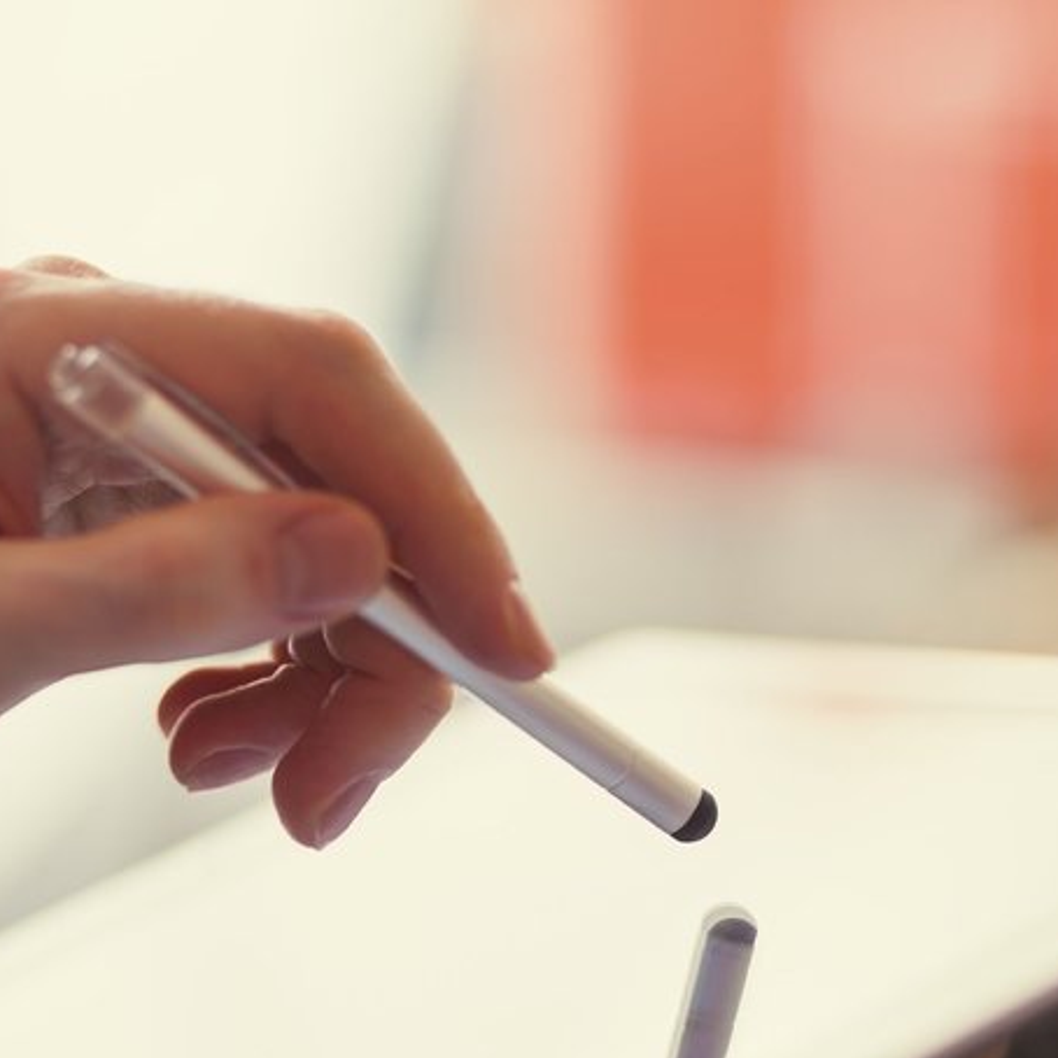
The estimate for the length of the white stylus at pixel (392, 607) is 10.1 centimeters.
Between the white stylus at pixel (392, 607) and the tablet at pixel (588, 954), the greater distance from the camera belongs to the tablet.
